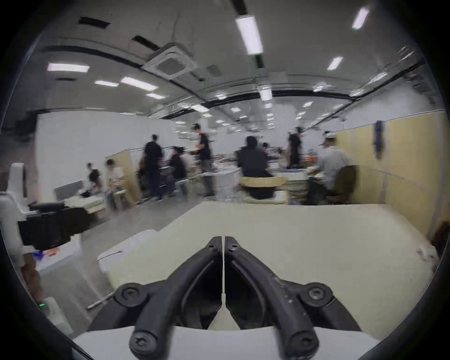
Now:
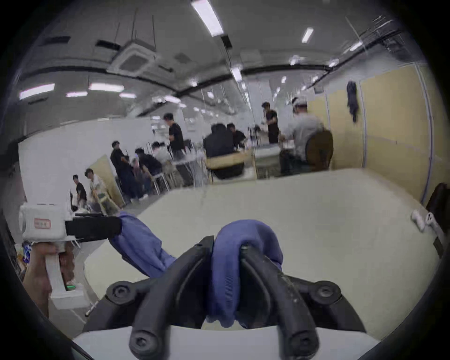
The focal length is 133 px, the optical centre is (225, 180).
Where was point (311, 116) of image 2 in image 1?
[340, 150]
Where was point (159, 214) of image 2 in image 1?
[198, 227]
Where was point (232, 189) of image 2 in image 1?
[272, 212]
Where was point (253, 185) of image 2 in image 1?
[291, 210]
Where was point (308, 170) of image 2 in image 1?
[332, 199]
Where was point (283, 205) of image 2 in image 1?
[323, 232]
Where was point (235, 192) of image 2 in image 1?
[276, 215]
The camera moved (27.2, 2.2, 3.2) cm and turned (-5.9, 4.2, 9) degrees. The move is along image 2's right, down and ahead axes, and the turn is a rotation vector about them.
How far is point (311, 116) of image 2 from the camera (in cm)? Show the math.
Same point in image 1: (340, 150)
Lens distortion: too large to triangulate
Depth ≈ 127.6 cm
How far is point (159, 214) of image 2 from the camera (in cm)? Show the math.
Same point in image 1: (198, 227)
Lens distortion: too large to triangulate
Depth ≈ 87.6 cm
